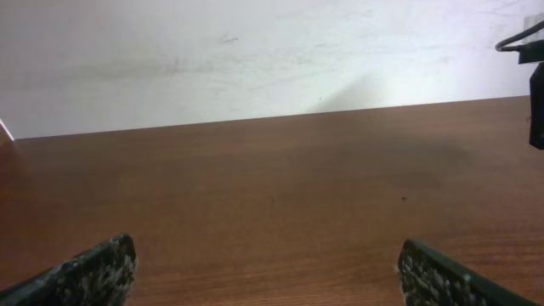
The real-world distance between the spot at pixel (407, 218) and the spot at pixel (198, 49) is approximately 478 mm.
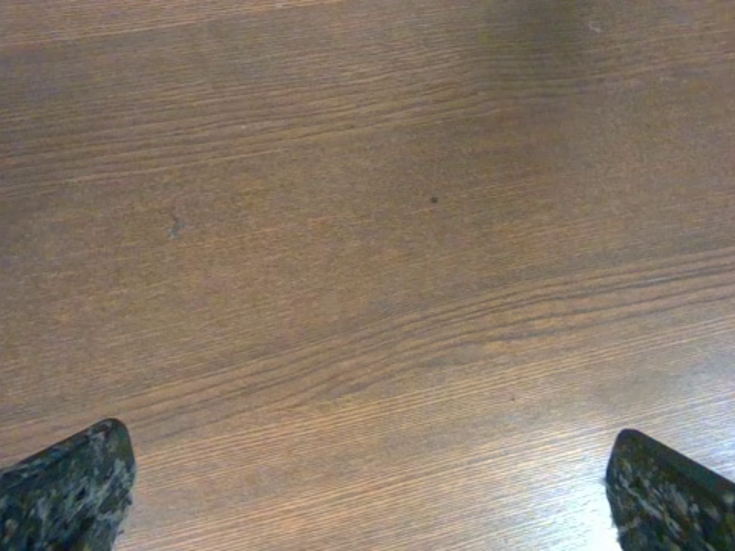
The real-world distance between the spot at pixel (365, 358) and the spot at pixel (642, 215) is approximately 227 mm.
